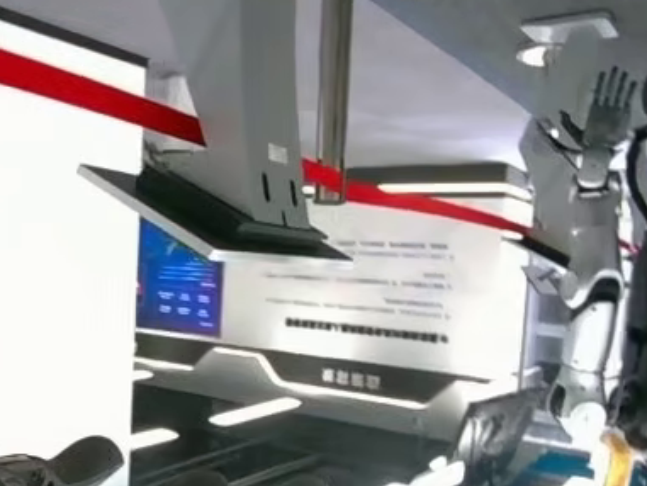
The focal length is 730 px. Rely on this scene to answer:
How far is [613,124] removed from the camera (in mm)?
1732

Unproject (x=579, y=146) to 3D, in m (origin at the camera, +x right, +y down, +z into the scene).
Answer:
(0.560, -0.208, 1.772)

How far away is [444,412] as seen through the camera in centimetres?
763.3

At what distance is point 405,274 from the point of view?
7.862 metres

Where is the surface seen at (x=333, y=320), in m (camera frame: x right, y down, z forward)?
(0.091, 0.852, 8.085)

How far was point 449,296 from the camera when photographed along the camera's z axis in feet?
25.317

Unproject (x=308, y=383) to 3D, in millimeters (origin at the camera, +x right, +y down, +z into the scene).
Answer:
(-181, 1562, 8128)

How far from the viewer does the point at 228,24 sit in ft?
4.017

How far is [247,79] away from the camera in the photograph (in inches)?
48.10

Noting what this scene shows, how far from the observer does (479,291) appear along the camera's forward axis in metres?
7.631

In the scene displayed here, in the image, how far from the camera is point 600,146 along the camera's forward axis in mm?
1733

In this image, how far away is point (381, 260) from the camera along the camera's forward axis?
7.943 meters
